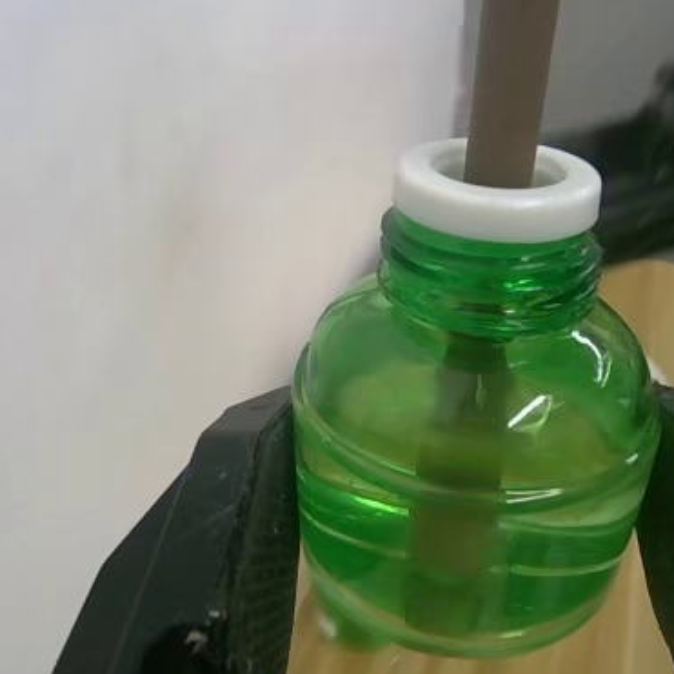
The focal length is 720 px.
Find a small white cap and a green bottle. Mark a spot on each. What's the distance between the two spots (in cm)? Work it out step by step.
Small white cap: at (553, 209), depth ~ 6.8 cm
Green bottle: at (475, 400), depth ~ 7.3 cm
Gap across the image ~ 2.0 cm
Depth gap = 7.3 - 6.8 = 0.5 cm
Distance = sqrt(gap across the image**2 + depth gap**2) = sqrt(2.0**2 + 0.5**2) = 2.1 cm
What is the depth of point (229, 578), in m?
0.060
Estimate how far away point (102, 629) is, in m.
0.058
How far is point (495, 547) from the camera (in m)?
0.076
